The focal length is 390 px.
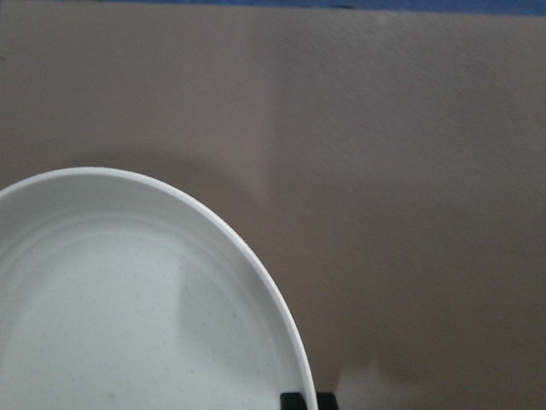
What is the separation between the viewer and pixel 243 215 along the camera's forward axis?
182 mm

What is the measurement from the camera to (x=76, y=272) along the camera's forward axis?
0.18 metres

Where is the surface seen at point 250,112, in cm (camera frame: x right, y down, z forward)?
(-1.1, -4.3, 18.4)

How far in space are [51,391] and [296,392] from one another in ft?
0.37

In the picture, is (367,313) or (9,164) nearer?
(367,313)

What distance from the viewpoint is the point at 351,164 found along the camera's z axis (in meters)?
0.17

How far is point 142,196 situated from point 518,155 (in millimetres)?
160

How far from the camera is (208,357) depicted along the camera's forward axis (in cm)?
17.1

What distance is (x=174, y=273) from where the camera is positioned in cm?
17.5

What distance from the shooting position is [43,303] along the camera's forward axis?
184 mm

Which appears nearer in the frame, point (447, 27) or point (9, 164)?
point (447, 27)

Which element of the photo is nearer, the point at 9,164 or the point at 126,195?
the point at 126,195

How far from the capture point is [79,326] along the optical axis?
0.18m

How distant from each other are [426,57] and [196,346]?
0.16 metres

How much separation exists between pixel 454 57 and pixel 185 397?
187 millimetres

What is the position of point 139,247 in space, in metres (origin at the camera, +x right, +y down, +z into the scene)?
(-0.061, 0.020, 0.178)

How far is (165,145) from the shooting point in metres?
0.19

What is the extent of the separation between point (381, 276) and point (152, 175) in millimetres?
116

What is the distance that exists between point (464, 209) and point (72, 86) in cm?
19.5

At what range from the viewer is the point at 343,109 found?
0.18 m

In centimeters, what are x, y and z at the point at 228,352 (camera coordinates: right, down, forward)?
(-2.0, 6.4, 17.0)
